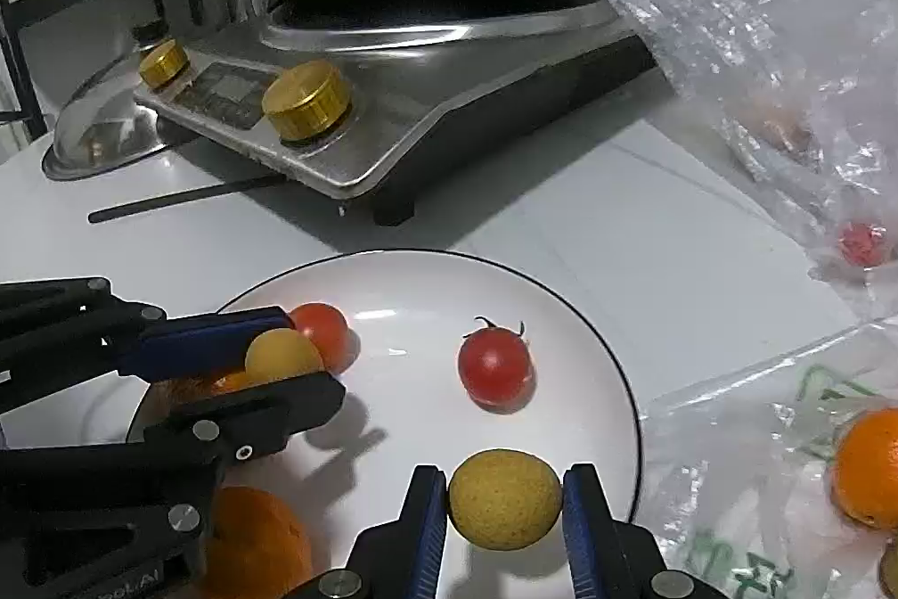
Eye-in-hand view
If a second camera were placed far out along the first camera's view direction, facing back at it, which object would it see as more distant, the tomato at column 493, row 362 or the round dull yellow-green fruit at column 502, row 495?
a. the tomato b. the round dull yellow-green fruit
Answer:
b.
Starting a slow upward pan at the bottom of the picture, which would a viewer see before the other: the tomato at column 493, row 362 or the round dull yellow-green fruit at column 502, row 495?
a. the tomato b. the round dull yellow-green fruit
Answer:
b.
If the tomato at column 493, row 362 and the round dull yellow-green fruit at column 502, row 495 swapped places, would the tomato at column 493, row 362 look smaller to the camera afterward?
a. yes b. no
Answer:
b.
